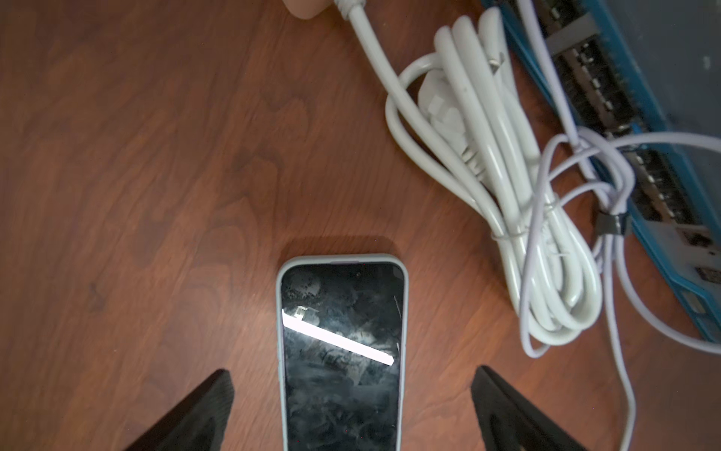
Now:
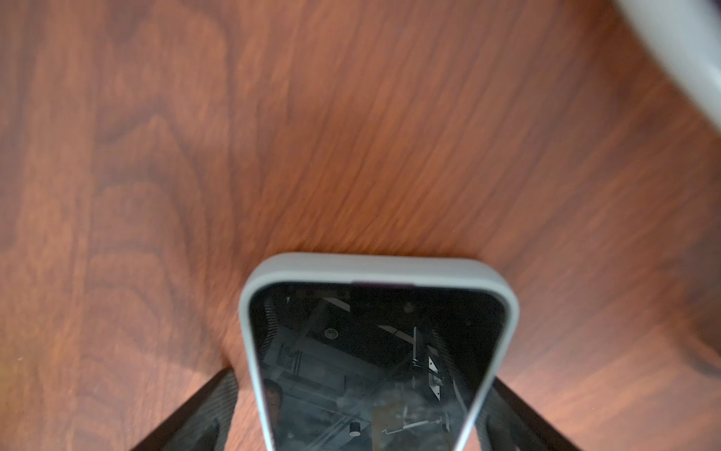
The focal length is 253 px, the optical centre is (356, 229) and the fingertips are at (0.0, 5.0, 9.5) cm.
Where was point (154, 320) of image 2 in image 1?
[216, 309]
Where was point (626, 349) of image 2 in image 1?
[478, 303]
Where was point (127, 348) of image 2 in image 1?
[193, 333]
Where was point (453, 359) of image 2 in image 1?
[384, 306]
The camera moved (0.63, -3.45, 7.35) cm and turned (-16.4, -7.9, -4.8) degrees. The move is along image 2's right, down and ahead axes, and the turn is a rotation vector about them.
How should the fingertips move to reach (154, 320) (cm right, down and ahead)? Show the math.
In image 1: (216, 309)
Lens distortion: small
Without the rotation = (216, 309) rotated by (16.4, 7.9, 4.8) degrees = (260, 222)
Parallax in x = 260 - 154 = 106 px
Pixels from centre = 260 - 356 = -96 px
Depth = (focal length * move right - pixels from centre * move ahead) / parallax = (253 * 0.63 - (-96) * 7.35) / 106 = (159.39 - (-705.6)) / 106 = 864.99 / 106 = 8.2 cm
Right of the camera ≈ -6.5 cm
Down from the camera ≈ 2.7 cm
From the fingertips = (right, down, depth) - fingertips = (-6.5, 2.7, 8.2) - (0.0, 5.0, 9.5) = (-6.5, -2.3, -1.3) cm
Would the fingertips close on that exact spot? no
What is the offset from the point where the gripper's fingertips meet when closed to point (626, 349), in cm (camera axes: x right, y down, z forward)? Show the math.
In image 1: (478, 303)
Lens distortion: small
Without the rotation = (478, 303) rotated by (16.4, 7.9, 4.8) degrees = (513, 243)
Parallax in x = 513 - 626 = -113 px
Pixels from centre = 513 - 356 = 157 px
Depth = (focal length * move right - pixels from centre * move ahead) / parallax = (253 * 0.63 - 157 * 7.35) / (-113) = (159.39 - 1153.95) / (-113) = -994.56 / (-113) = 8.8 cm
Right of the camera ≈ 9.5 cm
Down from the camera ≈ 3.9 cm
From the fingertips = (right, down, depth) - fingertips = (9.5, 3.9, 8.8) - (0.0, 5.0, 9.5) = (9.5, -1.1, -0.7) cm
Would the fingertips close on that exact spot? no
